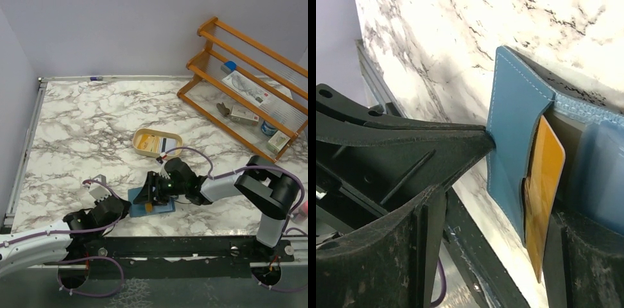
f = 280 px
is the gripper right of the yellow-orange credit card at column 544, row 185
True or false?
false
